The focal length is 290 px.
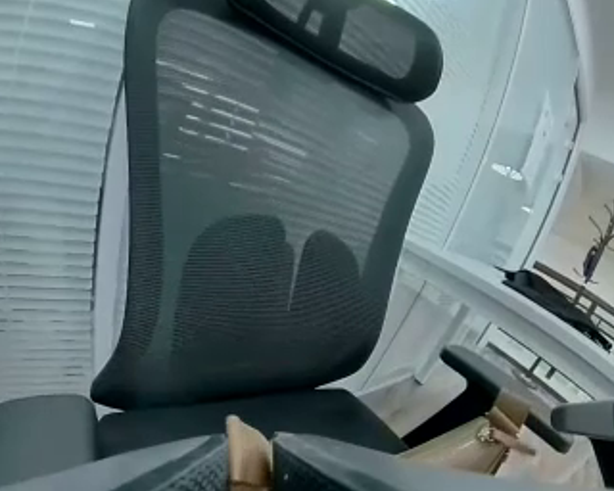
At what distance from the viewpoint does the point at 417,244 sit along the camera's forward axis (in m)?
0.73

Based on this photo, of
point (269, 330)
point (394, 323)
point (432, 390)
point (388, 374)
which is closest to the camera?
point (269, 330)

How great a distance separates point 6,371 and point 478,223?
1621 millimetres

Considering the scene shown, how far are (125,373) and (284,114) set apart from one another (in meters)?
0.39

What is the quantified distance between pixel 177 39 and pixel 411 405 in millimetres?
1650

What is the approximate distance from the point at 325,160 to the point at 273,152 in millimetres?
84

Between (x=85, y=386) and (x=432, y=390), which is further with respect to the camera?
(x=432, y=390)

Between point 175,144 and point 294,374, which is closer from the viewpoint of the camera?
point 175,144

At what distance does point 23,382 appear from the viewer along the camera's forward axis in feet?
1.17

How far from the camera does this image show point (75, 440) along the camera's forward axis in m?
0.11

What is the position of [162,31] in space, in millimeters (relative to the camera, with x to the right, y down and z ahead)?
(-149, -246, 269)

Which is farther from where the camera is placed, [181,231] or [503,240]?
[503,240]

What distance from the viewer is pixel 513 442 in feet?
0.70

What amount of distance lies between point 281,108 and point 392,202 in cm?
24.6

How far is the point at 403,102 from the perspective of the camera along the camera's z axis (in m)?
0.48

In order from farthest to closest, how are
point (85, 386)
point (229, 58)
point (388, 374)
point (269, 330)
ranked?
1. point (388, 374)
2. point (85, 386)
3. point (269, 330)
4. point (229, 58)

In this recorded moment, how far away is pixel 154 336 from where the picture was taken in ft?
0.95

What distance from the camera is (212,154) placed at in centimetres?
31.9

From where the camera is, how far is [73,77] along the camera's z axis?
303 millimetres

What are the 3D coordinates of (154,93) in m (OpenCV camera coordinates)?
(-0.155, -0.169, 0.272)

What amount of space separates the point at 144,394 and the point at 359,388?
1102 millimetres

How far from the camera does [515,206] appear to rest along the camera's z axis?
1491 millimetres

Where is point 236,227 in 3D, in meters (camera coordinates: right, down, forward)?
(-0.083, -0.023, 0.342)
